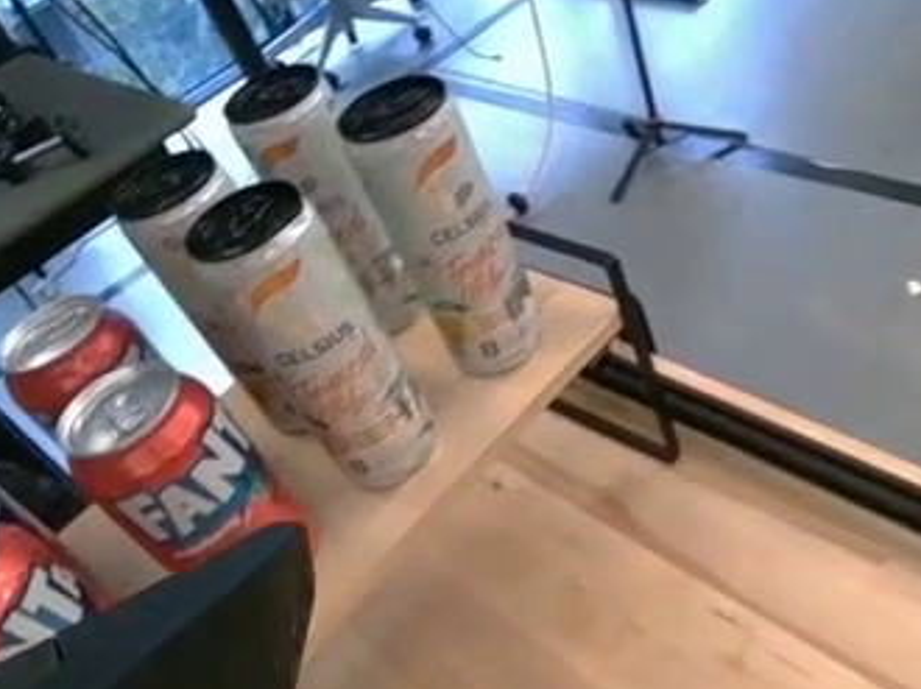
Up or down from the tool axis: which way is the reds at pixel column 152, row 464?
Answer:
down
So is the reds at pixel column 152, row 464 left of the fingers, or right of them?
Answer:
left
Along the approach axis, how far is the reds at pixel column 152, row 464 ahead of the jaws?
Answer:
23.4 cm
